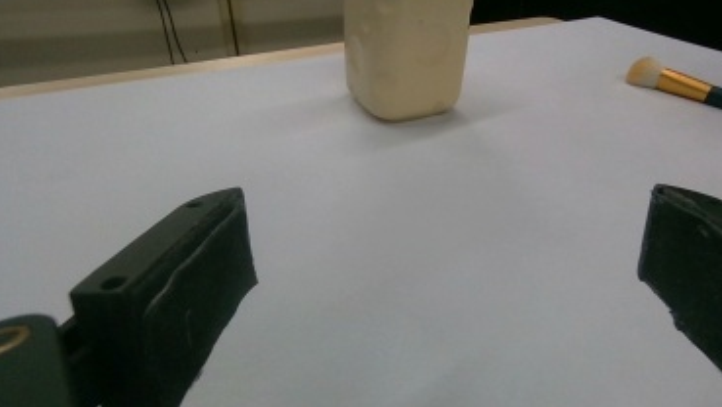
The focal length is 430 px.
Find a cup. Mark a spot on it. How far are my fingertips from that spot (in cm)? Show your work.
Where the fingertips would meet: at (439, 204), depth ≈ 11.4 cm
Cup: at (409, 36), depth ≈ 29.7 cm
Forward = object depth − fingertip depth = 29.7 − 11.4 = 18.3 cm
Right of the fingertips ≈ -0.5 cm
Down from the fingertips ≈ -10.6 cm
Total distance = √(forward² + right² + down²) = √(18.3² + (-0.5)² + (-10.6)²) = 21.2 cm
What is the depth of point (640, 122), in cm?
36.7
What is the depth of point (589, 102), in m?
0.396
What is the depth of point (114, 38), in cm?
121.8
